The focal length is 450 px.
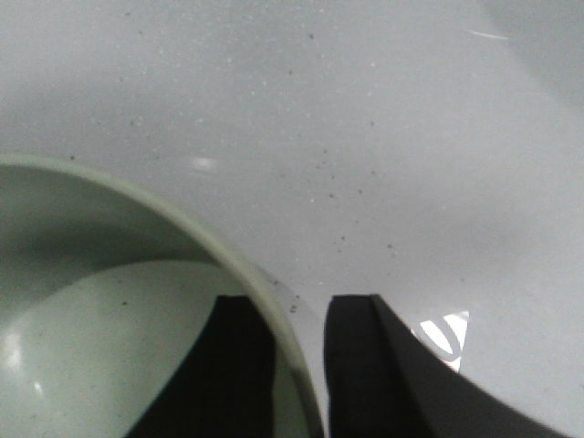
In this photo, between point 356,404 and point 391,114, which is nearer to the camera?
point 356,404

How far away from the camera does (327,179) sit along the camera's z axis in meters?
0.160

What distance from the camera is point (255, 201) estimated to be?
0.535 ft

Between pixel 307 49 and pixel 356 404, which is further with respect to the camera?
pixel 307 49

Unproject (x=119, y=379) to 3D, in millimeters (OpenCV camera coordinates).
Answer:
(-60, 60, 160)

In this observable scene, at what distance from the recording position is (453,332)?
0.528 ft

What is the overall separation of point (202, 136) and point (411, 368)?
0.366ft

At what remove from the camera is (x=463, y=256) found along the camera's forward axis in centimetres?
15.9

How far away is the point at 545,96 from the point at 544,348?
0.087 meters

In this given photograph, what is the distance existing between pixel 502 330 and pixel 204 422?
0.124m

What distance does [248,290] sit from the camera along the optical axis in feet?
0.538

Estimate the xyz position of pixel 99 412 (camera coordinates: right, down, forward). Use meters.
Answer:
(-0.067, 0.072, 0.160)

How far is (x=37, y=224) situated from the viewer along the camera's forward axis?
0.146 m

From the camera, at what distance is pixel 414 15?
0.513 ft

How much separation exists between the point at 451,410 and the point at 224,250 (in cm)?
10.4

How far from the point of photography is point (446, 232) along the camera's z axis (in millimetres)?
159

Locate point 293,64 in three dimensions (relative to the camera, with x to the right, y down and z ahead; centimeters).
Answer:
(0.2, -5.0, 15.8)

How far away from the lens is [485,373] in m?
0.161

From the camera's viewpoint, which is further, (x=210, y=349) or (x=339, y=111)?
(x=339, y=111)

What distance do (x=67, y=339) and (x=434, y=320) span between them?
0.130 meters

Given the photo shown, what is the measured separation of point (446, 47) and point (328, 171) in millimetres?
58
